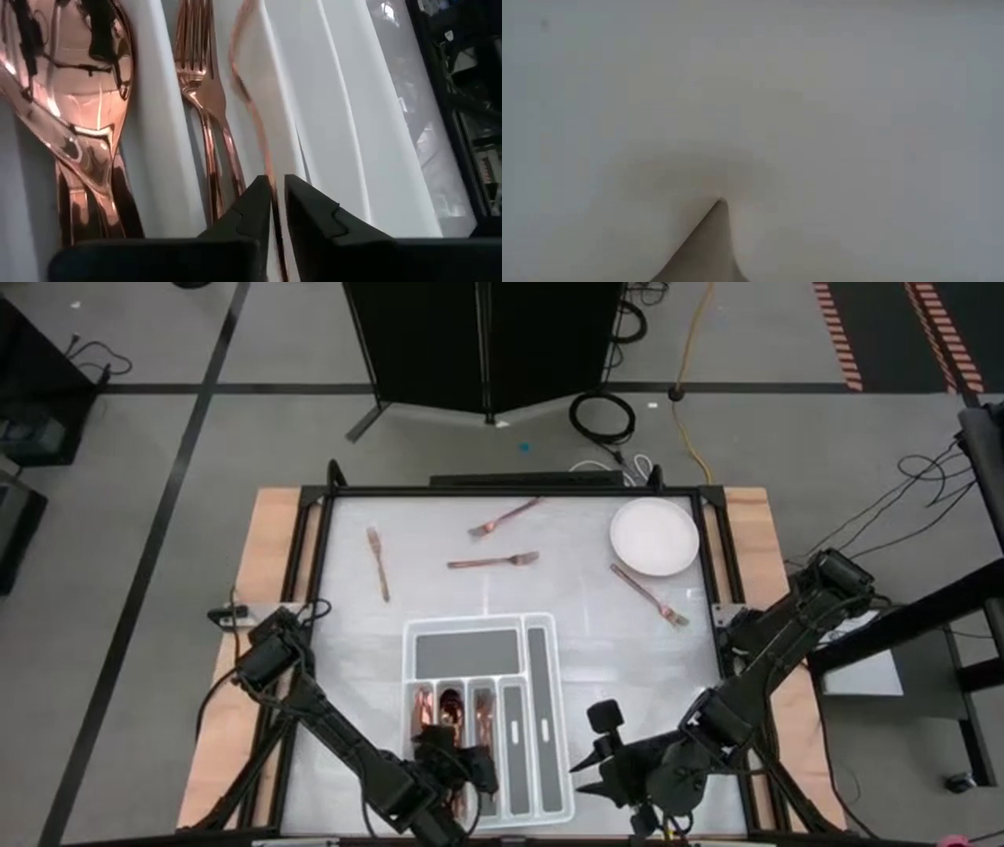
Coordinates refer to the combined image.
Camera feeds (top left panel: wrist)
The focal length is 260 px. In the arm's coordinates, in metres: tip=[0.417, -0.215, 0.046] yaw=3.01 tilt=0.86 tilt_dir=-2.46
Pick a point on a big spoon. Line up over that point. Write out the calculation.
Big spoon: at (78, 86)
Where the gripper would land: (230, 190)
Gap right in the image ~ -0.074 m
Gap up in the image ~ 0.033 m
Image right, in the arm's axes = (cos(yaw), sin(yaw)) = (cos(3.01), sin(3.01)) = (-0.991, 0.131)
Image up, in the arm's axes = (-sin(yaw), cos(yaw)) = (-0.131, -0.991)
Move = gap right * image right + gap up * image up = -0.074 * (-0.991, 0.131) + 0.033 * (-0.131, -0.991) = (0.069, -0.042) m
Goal = tip + move = (0.417, -0.215) + (0.069, -0.042) = (0.486, -0.257) m
Distance to move = sqrt(0.069**2 + (-0.042)**2) = 0.081 m
Lined up before the move (within 0.02 m)? 0.081 >= 0.02, so no
